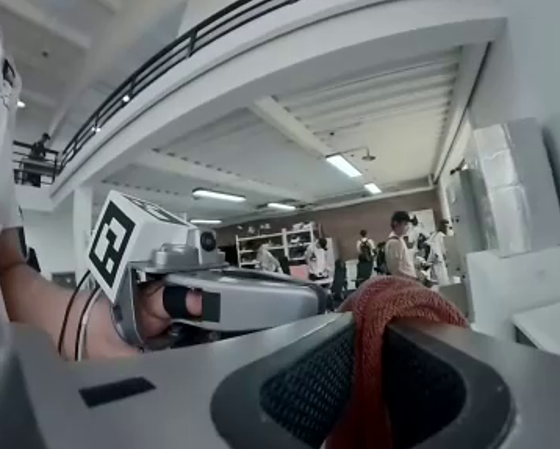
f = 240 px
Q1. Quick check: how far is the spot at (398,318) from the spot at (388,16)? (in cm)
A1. 170.6 centimeters

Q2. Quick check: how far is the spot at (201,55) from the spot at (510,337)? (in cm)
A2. 274.7 centimeters

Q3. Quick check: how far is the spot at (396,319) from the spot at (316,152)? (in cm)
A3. 331.0 centimeters

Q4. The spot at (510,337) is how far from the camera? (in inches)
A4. 26.1 inches

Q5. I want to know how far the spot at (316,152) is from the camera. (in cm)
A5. 320.2 centimeters

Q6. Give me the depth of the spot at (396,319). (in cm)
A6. 9.1 centimeters

